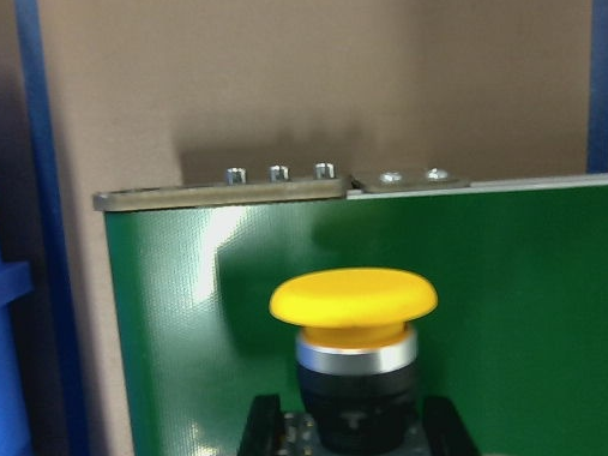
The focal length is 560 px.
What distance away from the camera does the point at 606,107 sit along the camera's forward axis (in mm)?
234

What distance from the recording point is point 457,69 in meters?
0.23

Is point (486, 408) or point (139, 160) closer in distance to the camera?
point (486, 408)

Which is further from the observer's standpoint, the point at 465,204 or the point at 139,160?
the point at 139,160

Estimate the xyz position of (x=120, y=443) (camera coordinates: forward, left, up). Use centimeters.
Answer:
(26.5, 8.7, -10.2)

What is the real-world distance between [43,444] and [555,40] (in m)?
0.29

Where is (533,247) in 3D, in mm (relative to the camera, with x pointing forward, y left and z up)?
(176, -73, -6)

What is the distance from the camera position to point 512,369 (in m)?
0.18

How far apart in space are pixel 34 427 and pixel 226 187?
0.17m

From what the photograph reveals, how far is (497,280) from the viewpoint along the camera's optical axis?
0.18 meters

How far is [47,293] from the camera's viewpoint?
254 millimetres

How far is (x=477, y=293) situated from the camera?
0.18 metres

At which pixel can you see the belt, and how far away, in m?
(552,297), 0.179 m

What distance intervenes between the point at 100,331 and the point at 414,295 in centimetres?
16.8

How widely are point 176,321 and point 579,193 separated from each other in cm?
13.5

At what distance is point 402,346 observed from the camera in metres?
0.14

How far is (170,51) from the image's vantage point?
23.6cm

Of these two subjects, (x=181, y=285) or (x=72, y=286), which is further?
(x=72, y=286)
